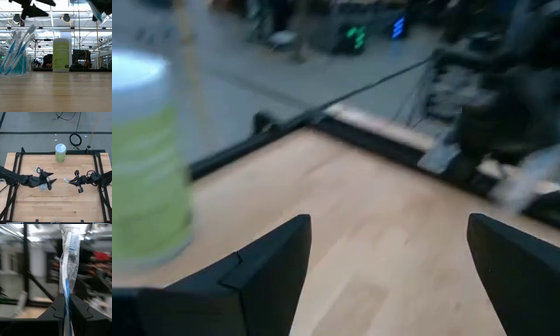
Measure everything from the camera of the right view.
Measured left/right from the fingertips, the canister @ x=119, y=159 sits 22.2 cm to the left.
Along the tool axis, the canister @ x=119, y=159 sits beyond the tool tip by 15.4 cm.
